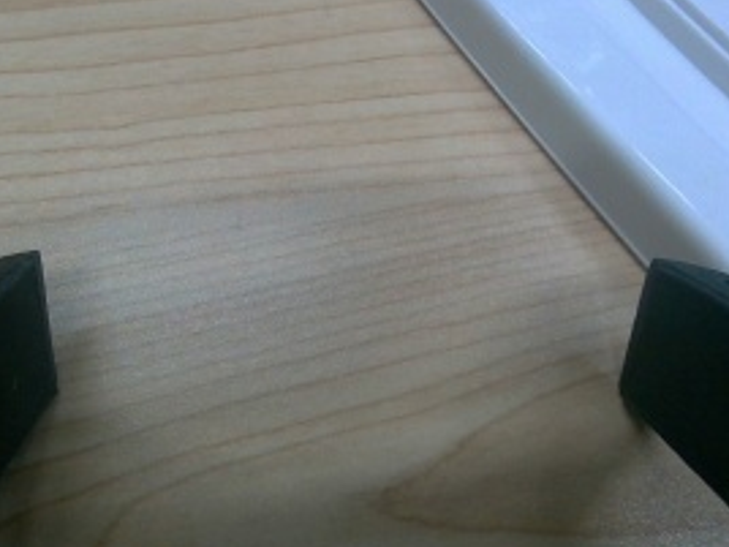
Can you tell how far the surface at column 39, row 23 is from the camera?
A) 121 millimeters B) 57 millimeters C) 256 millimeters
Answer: A) 121 millimeters
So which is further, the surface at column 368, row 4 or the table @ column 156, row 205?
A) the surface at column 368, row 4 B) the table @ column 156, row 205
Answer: A) the surface at column 368, row 4
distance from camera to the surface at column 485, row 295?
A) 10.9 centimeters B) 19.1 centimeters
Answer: A) 10.9 centimeters
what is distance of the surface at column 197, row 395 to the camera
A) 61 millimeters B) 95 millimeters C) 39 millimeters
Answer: B) 95 millimeters
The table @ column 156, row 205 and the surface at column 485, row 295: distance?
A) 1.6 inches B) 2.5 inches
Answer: B) 2.5 inches
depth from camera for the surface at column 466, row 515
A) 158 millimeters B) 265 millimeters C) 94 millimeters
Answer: C) 94 millimeters
